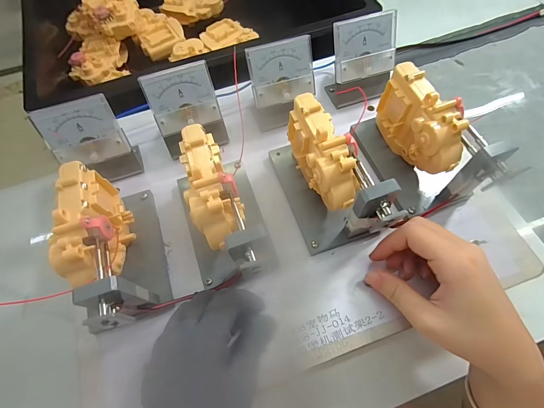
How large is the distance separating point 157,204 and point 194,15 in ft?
1.231

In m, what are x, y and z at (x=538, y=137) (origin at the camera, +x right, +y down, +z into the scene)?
(0.356, -0.088, 0.401)

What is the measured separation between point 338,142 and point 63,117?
0.243 metres

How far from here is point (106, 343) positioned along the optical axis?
0.244m

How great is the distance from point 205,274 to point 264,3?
0.586 m

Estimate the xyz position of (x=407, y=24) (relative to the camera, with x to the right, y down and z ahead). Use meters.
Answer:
(0.236, -0.312, 0.532)

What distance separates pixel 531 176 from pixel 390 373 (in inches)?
12.05

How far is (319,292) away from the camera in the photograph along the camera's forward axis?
10.16 inches

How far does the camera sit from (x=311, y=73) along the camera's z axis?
31.1 cm

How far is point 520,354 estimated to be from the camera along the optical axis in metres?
0.196

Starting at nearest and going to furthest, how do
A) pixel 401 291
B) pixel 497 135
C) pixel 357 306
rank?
pixel 401 291
pixel 357 306
pixel 497 135

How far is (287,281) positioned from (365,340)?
0.079 meters

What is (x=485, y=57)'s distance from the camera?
18.59 inches

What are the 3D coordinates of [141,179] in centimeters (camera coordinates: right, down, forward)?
(-13.9, -2.5, 31.9)

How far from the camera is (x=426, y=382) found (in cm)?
27.8

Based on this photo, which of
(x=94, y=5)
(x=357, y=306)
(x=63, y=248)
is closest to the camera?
(x=63, y=248)

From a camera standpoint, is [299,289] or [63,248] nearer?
[63,248]

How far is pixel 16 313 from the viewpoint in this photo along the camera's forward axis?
0.324m

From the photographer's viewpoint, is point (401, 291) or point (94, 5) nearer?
point (401, 291)

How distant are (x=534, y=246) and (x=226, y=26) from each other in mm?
519

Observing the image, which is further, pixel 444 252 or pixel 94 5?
pixel 94 5

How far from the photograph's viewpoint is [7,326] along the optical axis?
0.316m

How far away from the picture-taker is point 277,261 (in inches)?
10.58
